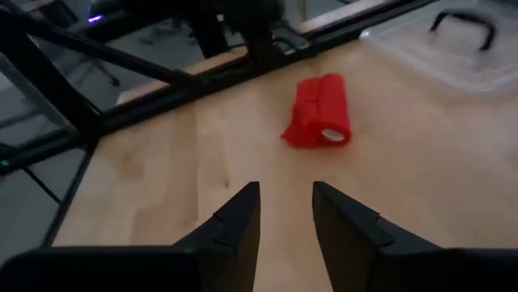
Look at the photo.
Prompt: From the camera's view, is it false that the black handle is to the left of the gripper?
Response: yes

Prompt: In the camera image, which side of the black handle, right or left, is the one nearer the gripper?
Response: left

